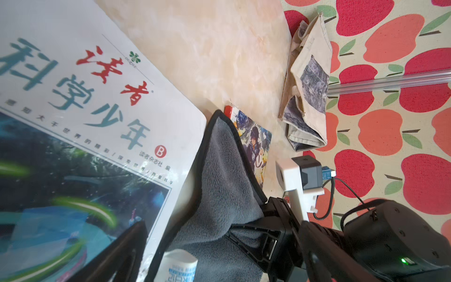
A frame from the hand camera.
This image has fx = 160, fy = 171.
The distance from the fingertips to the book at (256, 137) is 229 millimeters.
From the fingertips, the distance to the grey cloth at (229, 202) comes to 95 millimeters.
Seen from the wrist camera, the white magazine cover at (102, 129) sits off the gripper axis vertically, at 42 millimeters up.
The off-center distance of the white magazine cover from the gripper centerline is 86 millimeters to the left.
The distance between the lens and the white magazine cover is 112 millimeters.
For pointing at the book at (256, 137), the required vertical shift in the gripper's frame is down.
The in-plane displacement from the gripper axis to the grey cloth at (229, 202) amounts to 8 millimeters to the right and 60 millimeters down.
